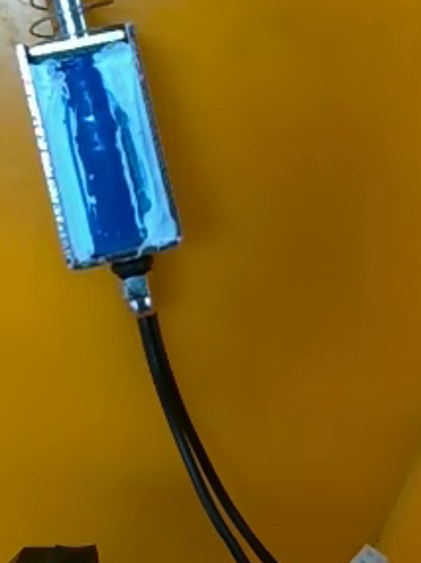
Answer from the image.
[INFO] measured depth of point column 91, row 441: 13.4 cm
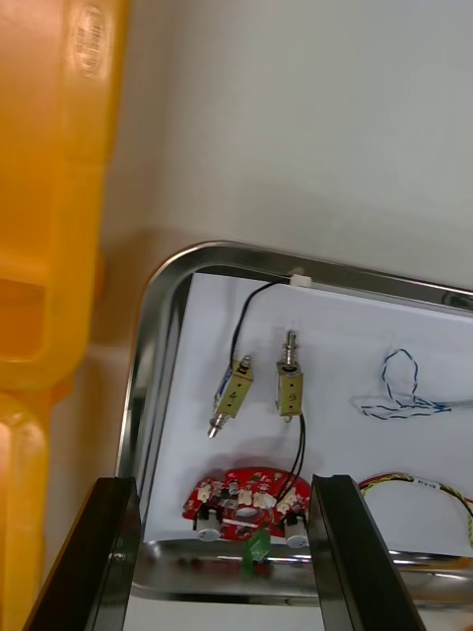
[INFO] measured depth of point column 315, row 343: 23.6 cm
